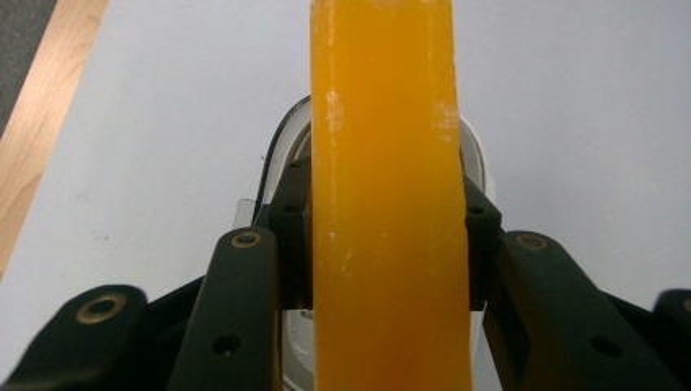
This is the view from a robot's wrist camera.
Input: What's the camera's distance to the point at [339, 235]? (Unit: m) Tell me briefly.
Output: Roughly 0.074 metres from the viewpoint.
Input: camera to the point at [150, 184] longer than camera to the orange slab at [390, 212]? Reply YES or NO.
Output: YES
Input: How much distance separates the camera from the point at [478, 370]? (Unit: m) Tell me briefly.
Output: 0.167 metres or so.
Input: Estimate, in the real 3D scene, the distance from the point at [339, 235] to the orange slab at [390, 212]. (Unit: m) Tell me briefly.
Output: About 0.012 metres.
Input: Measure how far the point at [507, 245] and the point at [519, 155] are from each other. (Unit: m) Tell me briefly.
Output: Close to 0.121 metres.
